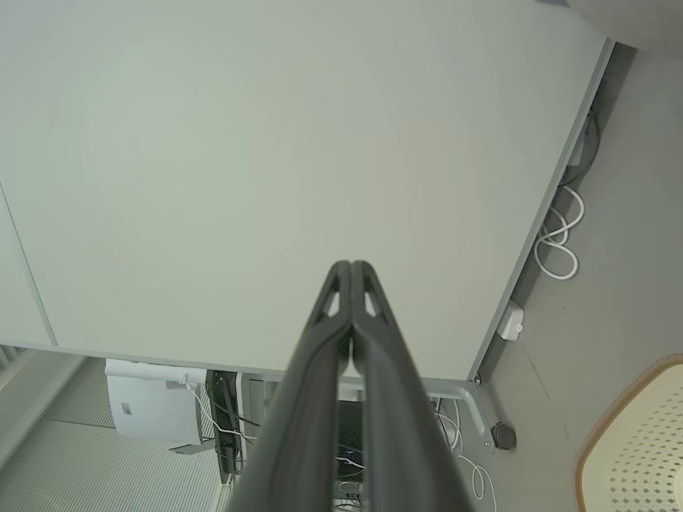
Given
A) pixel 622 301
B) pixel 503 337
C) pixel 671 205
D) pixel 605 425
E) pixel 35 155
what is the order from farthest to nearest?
1. pixel 503 337
2. pixel 35 155
3. pixel 622 301
4. pixel 671 205
5. pixel 605 425

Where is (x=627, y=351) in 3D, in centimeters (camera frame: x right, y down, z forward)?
(48.5, 16.3, 56.1)

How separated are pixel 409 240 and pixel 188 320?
59.7cm

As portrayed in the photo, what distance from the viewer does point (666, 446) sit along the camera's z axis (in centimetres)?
41.4

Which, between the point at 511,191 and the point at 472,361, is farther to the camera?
the point at 472,361

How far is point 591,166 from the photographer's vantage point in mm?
689

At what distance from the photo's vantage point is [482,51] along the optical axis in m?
0.58

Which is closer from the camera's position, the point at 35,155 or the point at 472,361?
the point at 35,155

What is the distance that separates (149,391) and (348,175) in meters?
0.89

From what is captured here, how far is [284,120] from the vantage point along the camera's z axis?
2.144 feet

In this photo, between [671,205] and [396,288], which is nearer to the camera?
[671,205]

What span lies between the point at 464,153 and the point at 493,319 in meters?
0.46

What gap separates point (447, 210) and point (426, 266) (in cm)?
14.4

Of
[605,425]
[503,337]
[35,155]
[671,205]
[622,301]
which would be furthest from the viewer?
[503,337]

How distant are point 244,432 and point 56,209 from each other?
866 millimetres

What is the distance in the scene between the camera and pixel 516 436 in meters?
0.86

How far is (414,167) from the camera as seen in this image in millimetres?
693

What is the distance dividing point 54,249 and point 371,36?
2.729ft

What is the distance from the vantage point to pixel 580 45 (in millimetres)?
573

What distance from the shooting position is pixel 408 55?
0.59 m

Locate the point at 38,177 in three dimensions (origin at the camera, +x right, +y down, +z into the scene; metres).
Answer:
(-0.625, -0.162, 0.715)

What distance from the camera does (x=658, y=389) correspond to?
0.37 meters

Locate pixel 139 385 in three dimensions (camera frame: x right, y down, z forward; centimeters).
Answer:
(-60.1, 38.5, 104.0)
